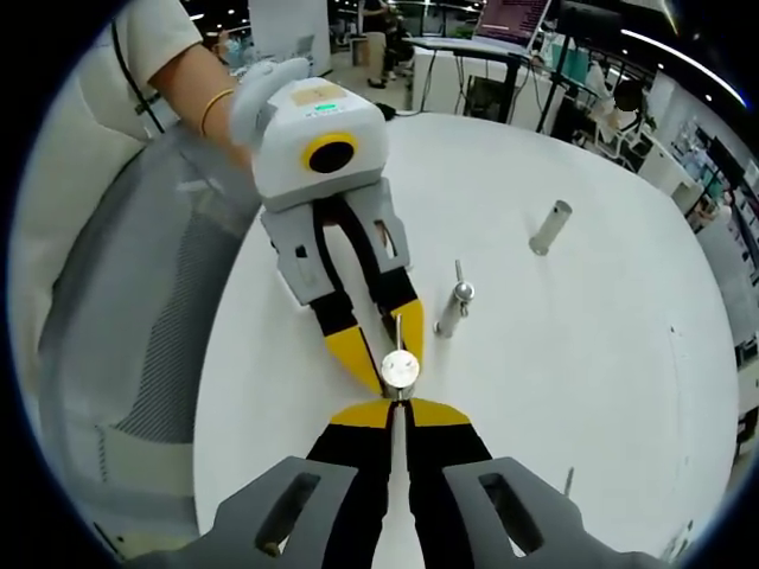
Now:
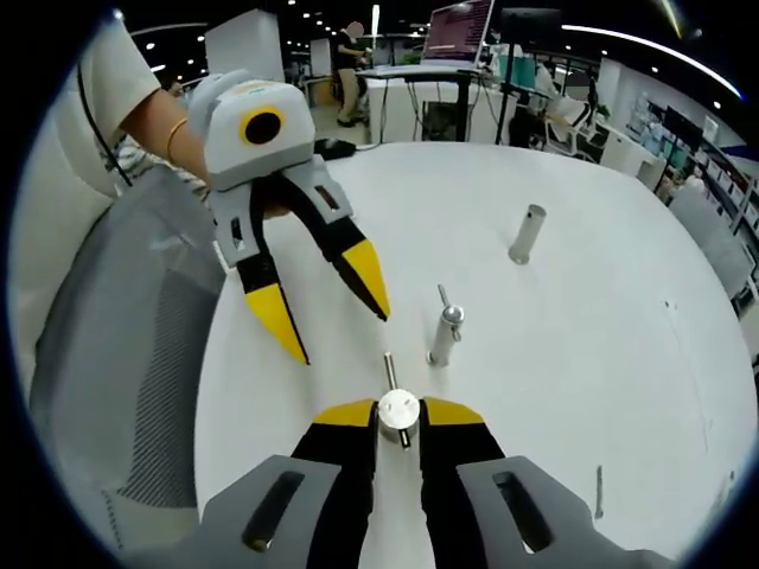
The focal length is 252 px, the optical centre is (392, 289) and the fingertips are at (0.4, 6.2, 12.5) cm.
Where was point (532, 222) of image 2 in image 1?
[557, 217]
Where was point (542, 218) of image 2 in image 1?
[567, 215]
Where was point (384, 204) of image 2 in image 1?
[417, 173]
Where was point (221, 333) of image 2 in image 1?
[240, 286]
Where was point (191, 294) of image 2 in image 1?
[215, 237]
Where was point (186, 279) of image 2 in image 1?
[212, 222]
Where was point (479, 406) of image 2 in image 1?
[468, 395]
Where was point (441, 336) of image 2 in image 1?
[450, 309]
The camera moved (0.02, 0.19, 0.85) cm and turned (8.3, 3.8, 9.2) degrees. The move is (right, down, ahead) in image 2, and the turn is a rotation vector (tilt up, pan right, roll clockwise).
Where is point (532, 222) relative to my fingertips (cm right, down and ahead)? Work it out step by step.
In image 1: (557, 217)
Lens distortion: too large to triangulate
Depth ≈ 20.8 cm
Right of the camera ≈ 13.3 cm
Down from the camera ≈ -6.3 cm
Offset = (right, down, depth) - fingertips = (13.3, -6.3, 20.8) - (0.4, 6.2, 12.5) = (12.9, -12.5, 8.3) cm
Between the fingers? no
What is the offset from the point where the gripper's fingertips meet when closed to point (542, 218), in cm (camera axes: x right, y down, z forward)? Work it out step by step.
In image 1: (567, 215)
Lens distortion: too large to triangulate
Depth ≈ 20.1 cm
Right of the camera ≈ 14.2 cm
Down from the camera ≈ -6.7 cm
Offset = (right, down, depth) - fingertips = (14.2, -6.7, 20.1) - (0.4, 6.2, 12.5) = (13.8, -12.9, 7.6) cm
Between the fingers? no
